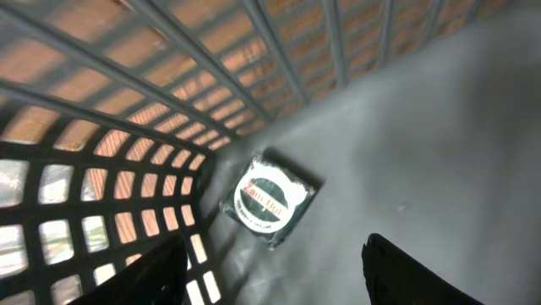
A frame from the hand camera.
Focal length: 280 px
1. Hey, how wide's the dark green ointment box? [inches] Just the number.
2.5
